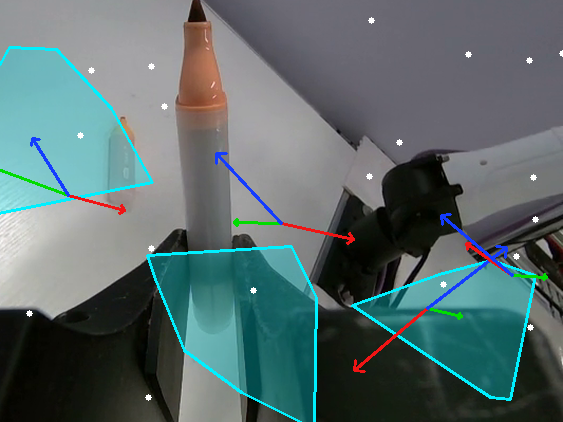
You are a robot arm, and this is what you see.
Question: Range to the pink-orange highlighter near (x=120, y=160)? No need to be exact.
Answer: 38 cm

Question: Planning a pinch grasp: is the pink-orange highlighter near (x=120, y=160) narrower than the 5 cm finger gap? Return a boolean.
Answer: true

